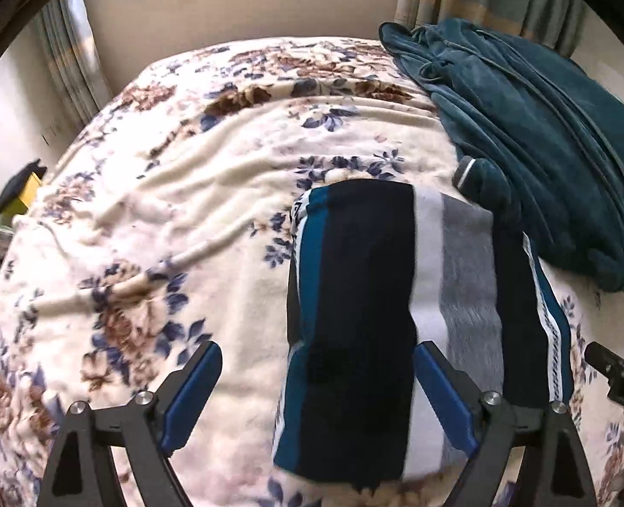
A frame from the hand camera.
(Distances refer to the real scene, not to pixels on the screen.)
> Judging from the image, how far is the point at (x=384, y=111) from the point at (x=467, y=192)?
around 22.8 cm
> Please compare the point at (x=384, y=111) and the point at (x=371, y=69) and say which is nearer to the camera.
the point at (x=384, y=111)
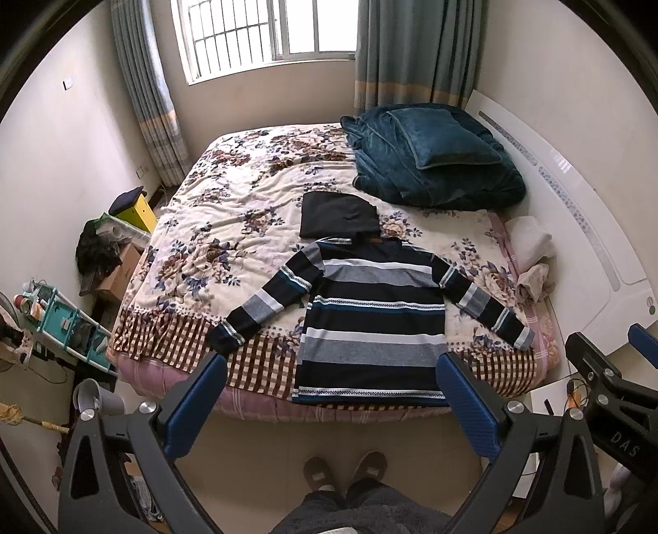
> Judging from the image, how far is the point at (x=468, y=229) from the point at (x=168, y=380)?
around 132.9 cm
> Please compare the point at (x=456, y=433) and the point at (x=368, y=106) and say which is nearer to the camera.
the point at (x=456, y=433)
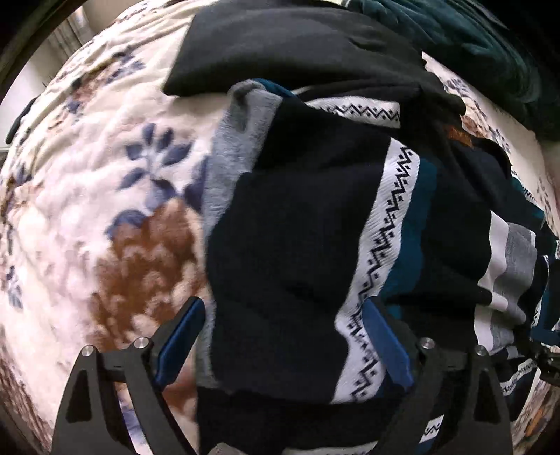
> Judging from the image, how far is the point at (x=327, y=304) from the point at (x=321, y=257)?
around 2.7 cm
